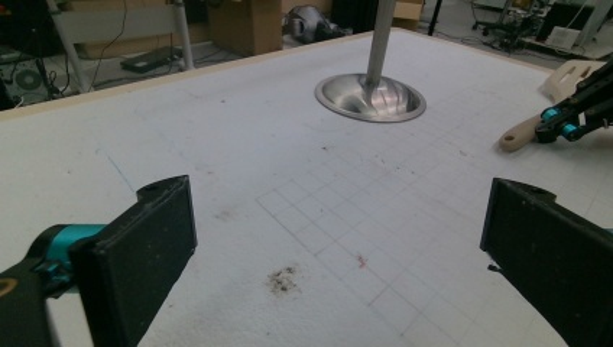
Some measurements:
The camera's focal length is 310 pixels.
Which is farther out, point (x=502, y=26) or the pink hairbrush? No pink hairbrush in this image.
Find the spatula handle and give the pixel. (x=515, y=138)
